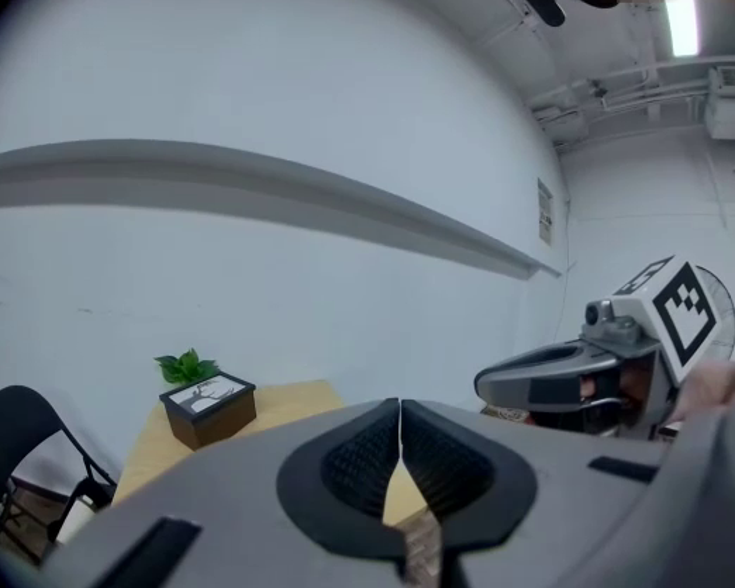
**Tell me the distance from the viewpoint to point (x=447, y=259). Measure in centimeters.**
The camera is separated from point (x=447, y=259) by 113.2 centimeters.

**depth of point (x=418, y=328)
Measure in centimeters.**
The estimated depth of point (x=418, y=328) from the camera is 107.0 centimeters.

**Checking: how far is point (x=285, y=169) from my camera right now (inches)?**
From where the picture was taken, point (x=285, y=169) is about 25.3 inches away.

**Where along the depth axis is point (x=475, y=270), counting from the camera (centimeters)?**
The z-distance from the camera to point (x=475, y=270) is 126.0 centimeters.

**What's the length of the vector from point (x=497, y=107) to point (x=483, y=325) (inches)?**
The estimated distance from point (x=483, y=325) to point (x=497, y=107) is 66.0 inches.

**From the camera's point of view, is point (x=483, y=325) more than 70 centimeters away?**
yes

